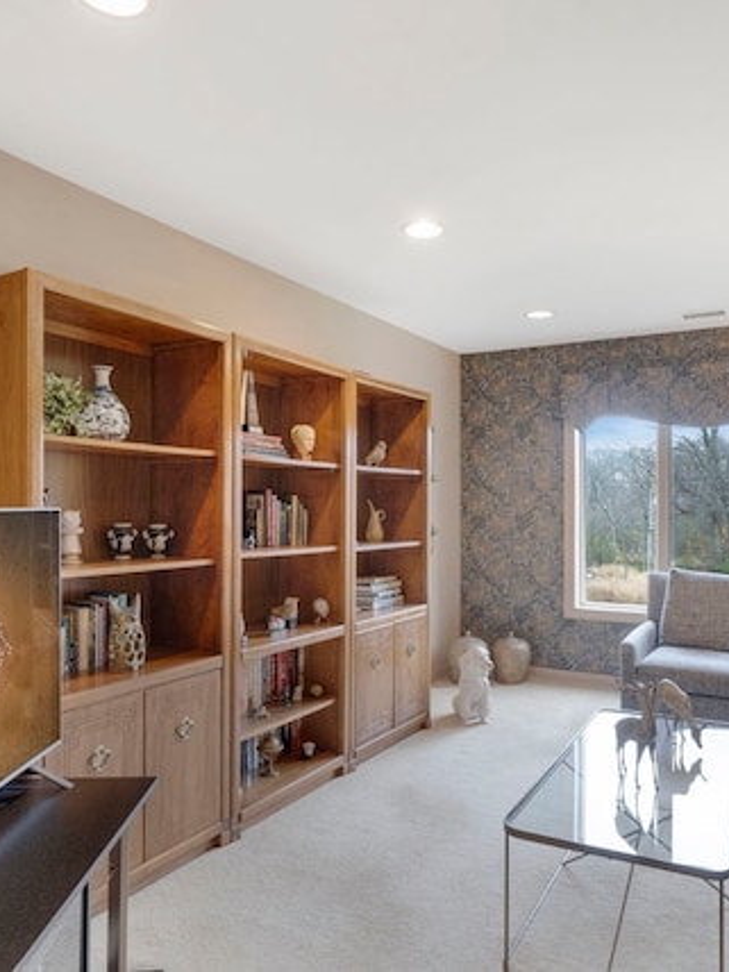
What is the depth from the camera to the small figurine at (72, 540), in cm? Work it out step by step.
Opposite edges: (72, 509), (72, 565)
Physical size across the line of sight ≈ 18.9 cm
Size in the image = 565 - 509 = 56 px
Focal length ≈ 700 px
Depth = focal length × physical size / size in the image = 700 × 18.9 / 56 = 236.2 cm
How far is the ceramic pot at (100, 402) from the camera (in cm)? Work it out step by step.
Opposite edges: (103, 364), (103, 440)
Physical size across the line of sight ≈ 25.8 cm
Size in the image = 440 - 364 = 76 px
Depth = focal length × physical size / size in the image = 700 × 25.8 / 76 = 237.6 cm
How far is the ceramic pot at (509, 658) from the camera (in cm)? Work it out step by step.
Opposite edges: (511, 632), (511, 684)
Physical size across the line of sight ≈ 37.1 cm
Size in the image = 684 - 632 = 52 px
Depth = focal length × physical size / size in the image = 700 × 37.1 / 52 = 499.4 cm
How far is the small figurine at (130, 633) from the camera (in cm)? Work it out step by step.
Opposite edges: (127, 595), (127, 671)
Physical size across the line of sight ≈ 26.5 cm
Size in the image = 671 - 595 = 76 px
Depth = focal length × physical size / size in the image = 700 × 26.5 / 76 = 244.1 cm
